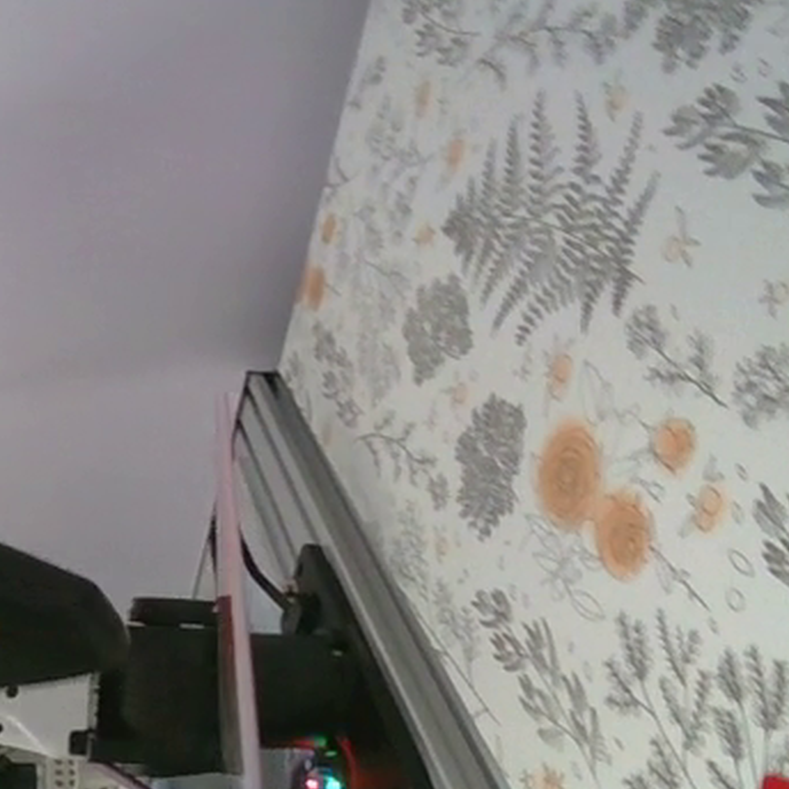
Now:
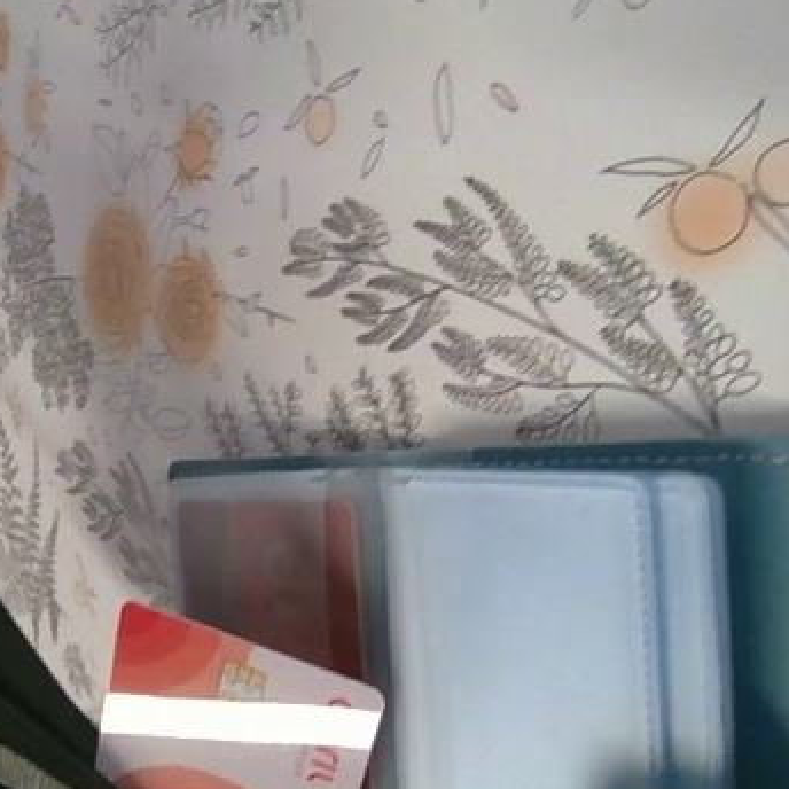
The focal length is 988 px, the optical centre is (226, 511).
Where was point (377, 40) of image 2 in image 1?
out of view
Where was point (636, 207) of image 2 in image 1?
out of view
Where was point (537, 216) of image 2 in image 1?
out of view
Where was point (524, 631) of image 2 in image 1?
out of view
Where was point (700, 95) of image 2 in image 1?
out of view
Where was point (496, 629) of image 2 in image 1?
out of view
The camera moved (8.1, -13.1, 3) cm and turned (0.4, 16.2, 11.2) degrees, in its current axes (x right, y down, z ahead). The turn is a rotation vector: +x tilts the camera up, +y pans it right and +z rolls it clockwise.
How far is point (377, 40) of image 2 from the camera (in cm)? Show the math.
In image 1: out of view, so can't triangulate
Depth by eye ≈ 18.2 cm
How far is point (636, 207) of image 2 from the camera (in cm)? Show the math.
In image 1: out of view, so can't triangulate
Depth by eye ≈ 14.1 cm
